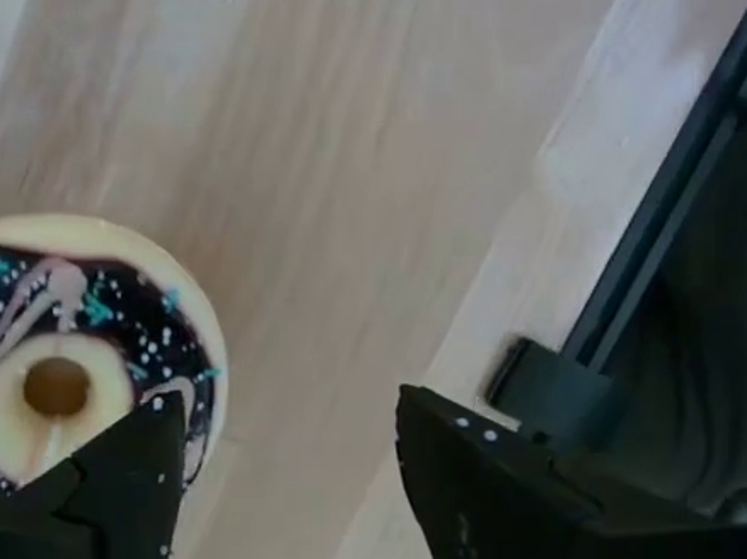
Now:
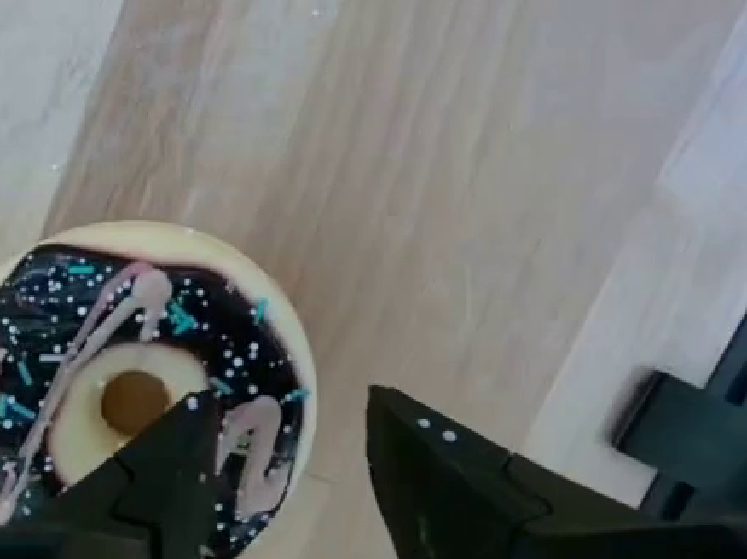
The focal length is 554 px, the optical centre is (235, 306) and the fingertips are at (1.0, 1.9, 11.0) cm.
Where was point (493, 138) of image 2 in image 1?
[392, 125]
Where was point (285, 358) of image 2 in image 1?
[197, 342]
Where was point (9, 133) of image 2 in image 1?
out of view
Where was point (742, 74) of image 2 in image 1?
[603, 74]
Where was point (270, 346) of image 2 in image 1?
[182, 332]
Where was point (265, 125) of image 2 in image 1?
[180, 103]
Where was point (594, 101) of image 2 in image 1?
[480, 96]
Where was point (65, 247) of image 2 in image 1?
out of view
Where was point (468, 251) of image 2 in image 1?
[369, 227]
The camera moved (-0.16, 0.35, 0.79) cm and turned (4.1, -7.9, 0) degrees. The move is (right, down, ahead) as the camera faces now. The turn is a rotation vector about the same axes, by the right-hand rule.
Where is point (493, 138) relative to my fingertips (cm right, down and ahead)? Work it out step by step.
Match in image 1: (392, 125)
Lens distortion: small
Corrected for the turn = (392, 125) rotated by (-4.1, 7.9, 0) degrees = (474, 160)
Disparity in y = 160 - 138 = 22 px
Pixels from centre = 160 - 306 = -146 px
Depth = (focal length · move down - pixels from centre · move ahead) / disparity = (554 · 0.35 - (-146) · 0.79) / 22 = (193.9 - (-115.34)) / 22 = 309.24 / 22 = 14.1 cm
Right of the camera = (x - centre x) · depth / focal length = (493 - 235) · 14.1 / 554 = 6.6 cm
Down from the camera = (y - centre y) · depth / focal length = (138 - 306) · 14.1 / 554 = -4.3 cm
From the fingertips = (right, down, depth) - fingertips = (6.6, -4.3, 14.1) - (1.0, 1.9, 11.0) = (5.6, -6.2, 3.1) cm
Would the fingertips close on that exact spot? no
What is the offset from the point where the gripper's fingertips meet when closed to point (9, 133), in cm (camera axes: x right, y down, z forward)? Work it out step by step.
Match in image 1: out of view, so can't triangulate
Depth by eye ≈ 12.7 cm
Right of the camera = (x - centre x) · depth / focal length = (9 - 235) · 12.7 / 554 = -5.2 cm
Down from the camera = (y - centre y) · depth / focal length = (133 - 306) · 12.7 / 554 = -4.0 cm
From the fingertips = (right, down, depth) - fingertips = (-5.2, -4.0, 12.7) - (1.0, 1.9, 11.0) = (-6.2, -5.9, 1.7) cm
Would the fingertips close on that exact spot? no
